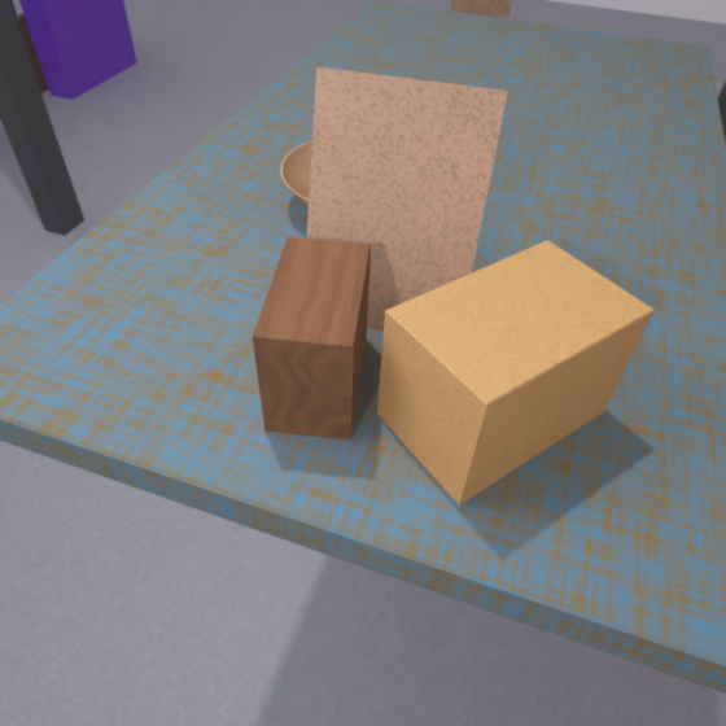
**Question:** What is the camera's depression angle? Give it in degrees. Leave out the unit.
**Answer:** 45

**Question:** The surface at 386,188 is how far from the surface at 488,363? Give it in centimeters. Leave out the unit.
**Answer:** 14.8

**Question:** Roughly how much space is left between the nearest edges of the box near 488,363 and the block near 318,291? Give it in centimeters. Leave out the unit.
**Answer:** 1.3

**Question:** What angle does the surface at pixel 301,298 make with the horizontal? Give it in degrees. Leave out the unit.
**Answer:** 0

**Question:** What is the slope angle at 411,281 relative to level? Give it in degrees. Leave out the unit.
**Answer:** 73

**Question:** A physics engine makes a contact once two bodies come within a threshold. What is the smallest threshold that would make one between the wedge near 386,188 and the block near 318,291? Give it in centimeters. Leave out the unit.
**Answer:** 1.1

